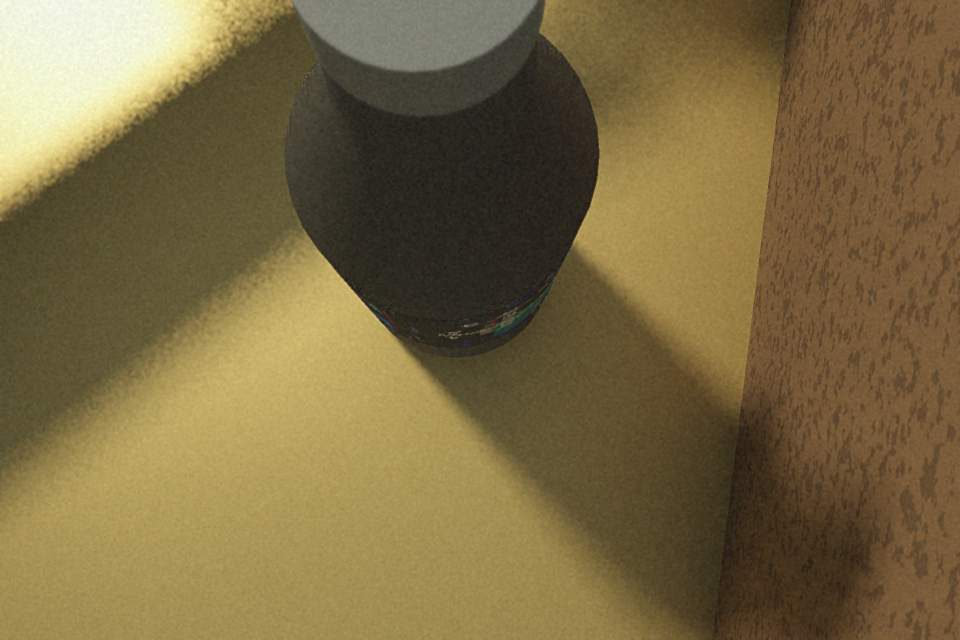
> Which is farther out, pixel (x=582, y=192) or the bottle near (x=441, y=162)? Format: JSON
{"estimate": "pixel (x=582, y=192)"}
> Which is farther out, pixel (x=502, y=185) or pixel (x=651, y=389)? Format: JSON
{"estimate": "pixel (x=651, y=389)"}
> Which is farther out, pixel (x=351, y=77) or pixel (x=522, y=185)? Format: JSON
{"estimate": "pixel (x=522, y=185)"}
